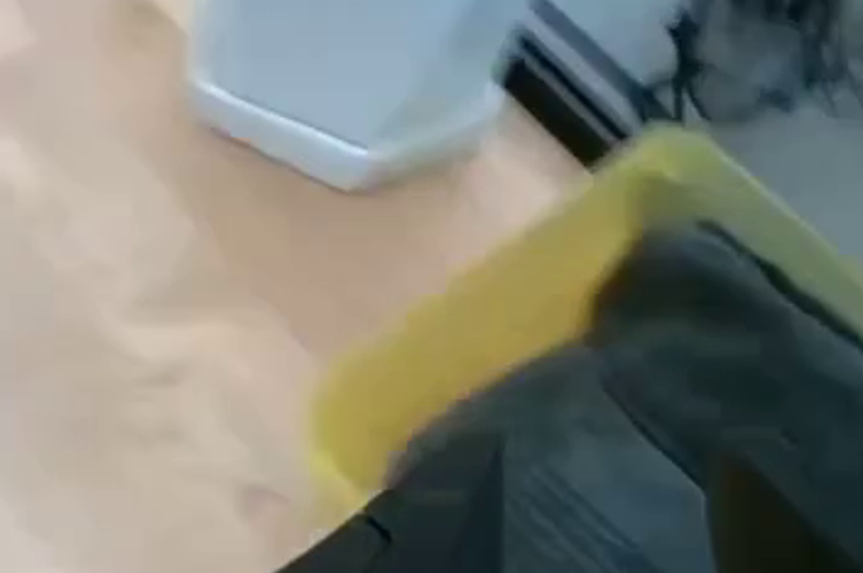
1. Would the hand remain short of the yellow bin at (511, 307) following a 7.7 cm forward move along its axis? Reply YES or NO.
YES
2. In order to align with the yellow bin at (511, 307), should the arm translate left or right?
left
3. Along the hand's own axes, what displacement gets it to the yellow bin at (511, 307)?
1.7 cm left, 3.6 cm down, 15.0 cm forward
